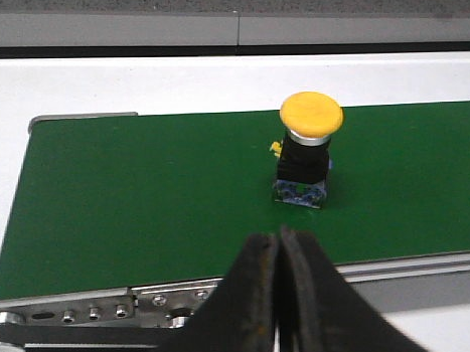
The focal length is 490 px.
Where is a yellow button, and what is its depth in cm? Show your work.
Pixel: (311, 114)
Endpoints: (280, 114), (342, 114)
Span in pixels = 342 − 280 = 62 px
True span ≈ 3.7 cm
Depth = focal length × true span / span in pixels = 490 × 3.7 / 62 = 29.2 cm
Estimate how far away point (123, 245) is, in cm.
30.5
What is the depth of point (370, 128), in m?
0.40
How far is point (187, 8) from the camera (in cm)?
52.5
